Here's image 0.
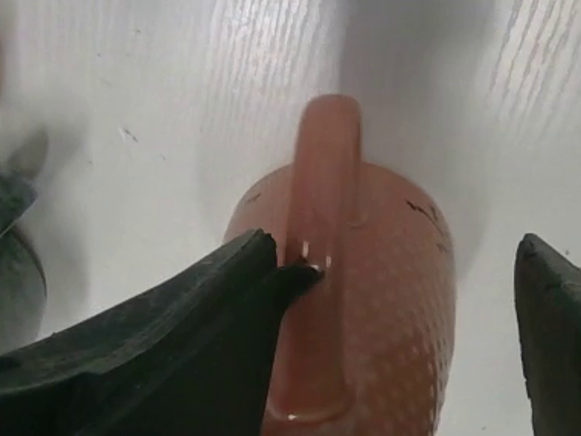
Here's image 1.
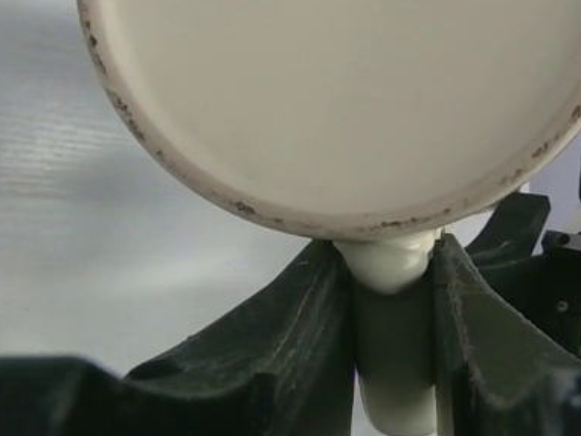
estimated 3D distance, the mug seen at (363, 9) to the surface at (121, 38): 4.0 cm.
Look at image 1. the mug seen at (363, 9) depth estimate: 10.3 cm.
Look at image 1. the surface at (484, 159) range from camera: 10.1 cm.
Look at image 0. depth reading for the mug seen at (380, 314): 15.7 cm.
